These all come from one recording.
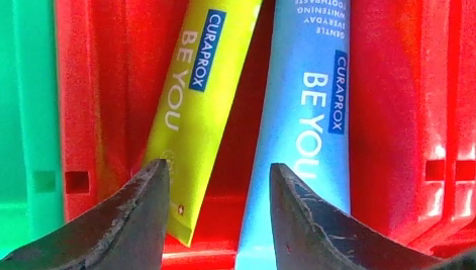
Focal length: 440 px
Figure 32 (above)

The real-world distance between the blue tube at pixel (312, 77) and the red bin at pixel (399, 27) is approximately 0.036 m.
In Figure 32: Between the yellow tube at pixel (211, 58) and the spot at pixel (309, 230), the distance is 0.097 m.
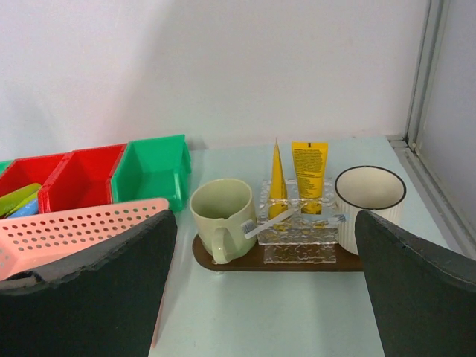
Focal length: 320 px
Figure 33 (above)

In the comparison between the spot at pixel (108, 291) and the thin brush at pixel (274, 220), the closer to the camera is the spot at pixel (108, 291).
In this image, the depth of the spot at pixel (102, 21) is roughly 0.664 m.
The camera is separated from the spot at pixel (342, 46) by 0.649 m.
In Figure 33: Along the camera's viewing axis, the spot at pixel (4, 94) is 0.777 m out.
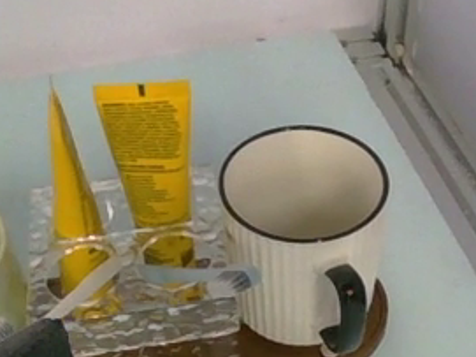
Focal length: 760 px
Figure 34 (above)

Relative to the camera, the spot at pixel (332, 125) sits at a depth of 0.633 m.
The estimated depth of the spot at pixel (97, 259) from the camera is 0.401 m.
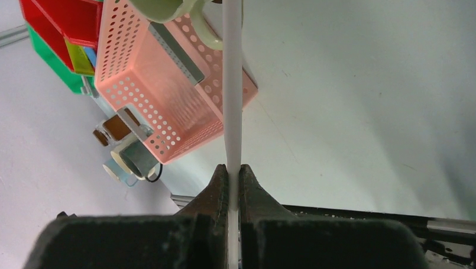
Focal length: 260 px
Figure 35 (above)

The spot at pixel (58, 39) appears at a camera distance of 0.540 m.
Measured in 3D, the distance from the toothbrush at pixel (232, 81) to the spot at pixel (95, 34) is 0.466 m.
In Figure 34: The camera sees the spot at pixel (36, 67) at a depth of 0.742 m.
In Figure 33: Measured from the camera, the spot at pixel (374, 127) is 0.750 m away.
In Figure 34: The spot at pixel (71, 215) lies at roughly 0.394 m from the camera.
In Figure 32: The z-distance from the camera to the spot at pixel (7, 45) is 0.190 m.
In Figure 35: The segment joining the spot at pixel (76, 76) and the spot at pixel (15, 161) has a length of 0.355 m.
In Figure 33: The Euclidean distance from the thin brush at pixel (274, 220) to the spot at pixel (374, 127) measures 0.486 m.
